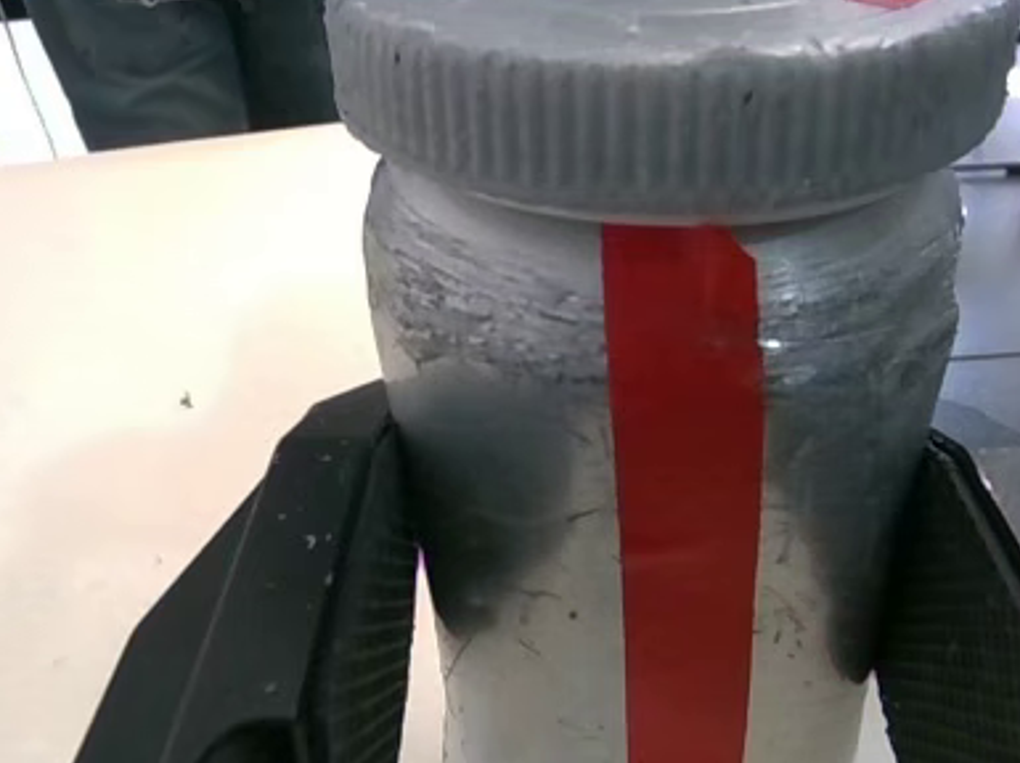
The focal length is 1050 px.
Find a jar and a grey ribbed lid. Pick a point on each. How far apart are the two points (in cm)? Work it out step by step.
Jar: pixel (671, 123), depth ≈ 5.8 cm
Grey ribbed lid: pixel (629, 56), depth ≈ 5.7 cm
Gap in the image plane ≈ 0.4 cm
Depth gap = 5.8 - 5.7 = 0.1 cm
Total distance = √(gap in the image plane² + depth gap²) = √(0.4² + 0.1²) = 0.4 cm
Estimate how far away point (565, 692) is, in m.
0.080
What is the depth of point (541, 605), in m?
0.077
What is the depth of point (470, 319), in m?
0.068
